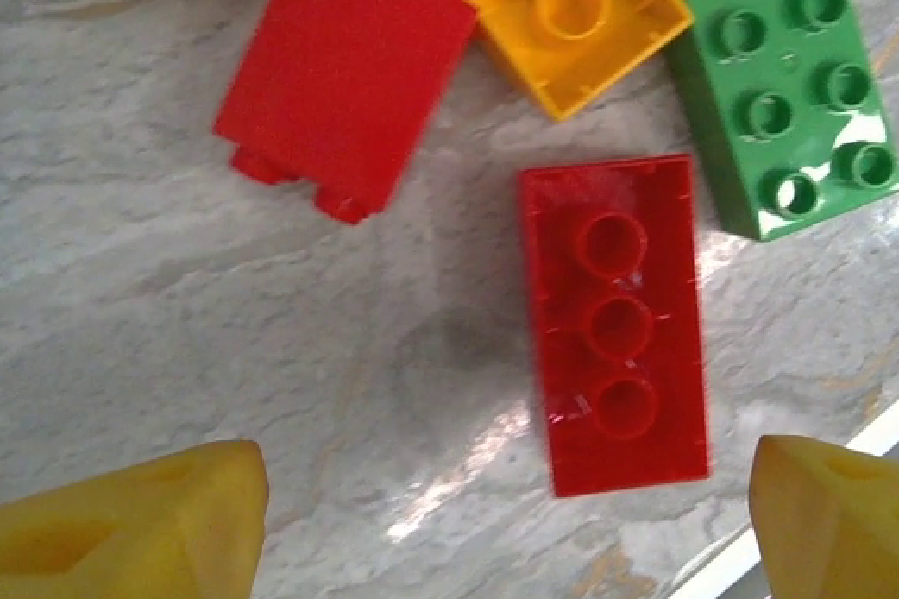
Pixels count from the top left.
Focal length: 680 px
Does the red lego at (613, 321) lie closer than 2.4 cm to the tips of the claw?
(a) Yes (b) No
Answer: (b)
